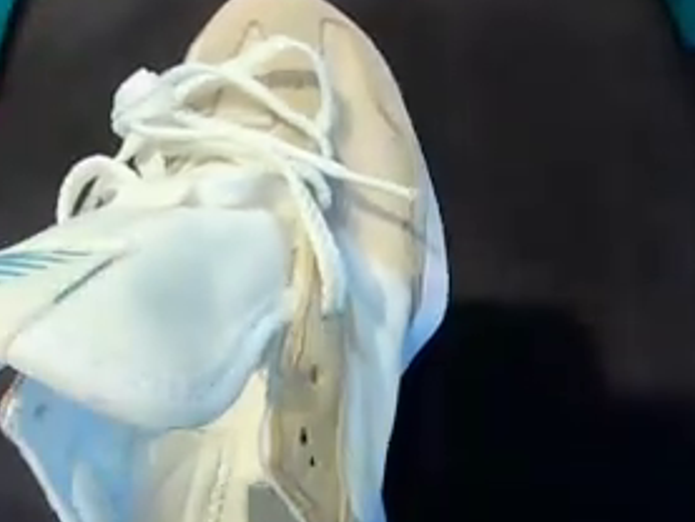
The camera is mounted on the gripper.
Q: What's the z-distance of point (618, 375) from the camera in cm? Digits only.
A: 19.3
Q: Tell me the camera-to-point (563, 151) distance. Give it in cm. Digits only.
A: 21.6
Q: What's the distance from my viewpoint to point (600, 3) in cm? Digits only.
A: 22.8
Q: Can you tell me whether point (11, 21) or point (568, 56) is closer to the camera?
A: point (568, 56)
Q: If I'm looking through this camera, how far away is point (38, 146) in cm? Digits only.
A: 26.5
